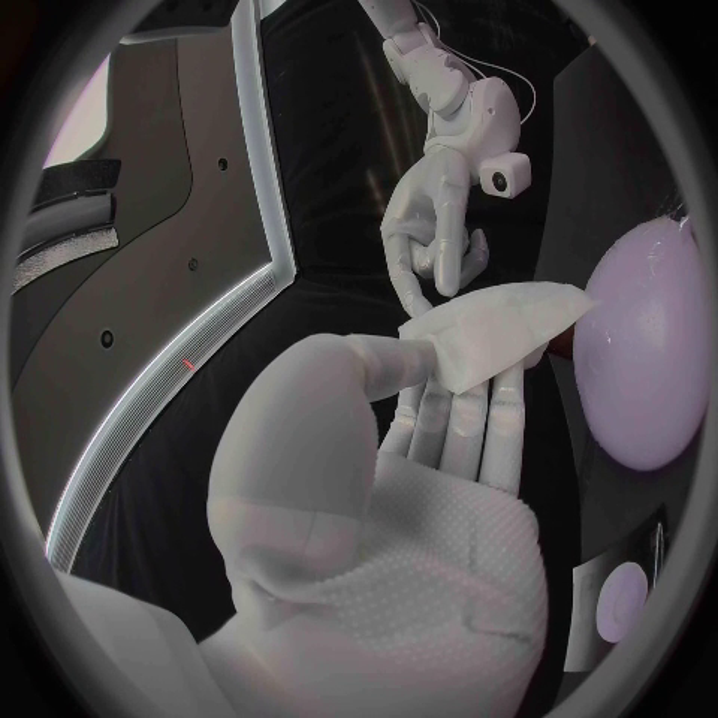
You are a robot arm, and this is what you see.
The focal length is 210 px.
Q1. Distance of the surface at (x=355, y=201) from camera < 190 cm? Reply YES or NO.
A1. YES

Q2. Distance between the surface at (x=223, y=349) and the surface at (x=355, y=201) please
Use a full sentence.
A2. A straight line from the surface at (x=223, y=349) to the surface at (x=355, y=201) would be 1145 mm long.

